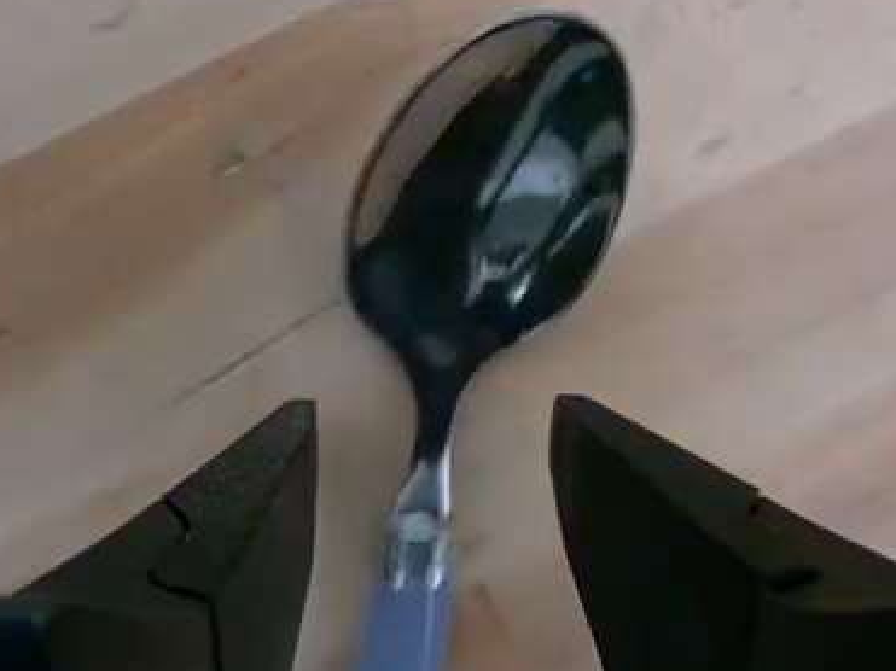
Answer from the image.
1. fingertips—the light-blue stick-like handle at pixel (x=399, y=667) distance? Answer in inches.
That's about 1.7 inches.
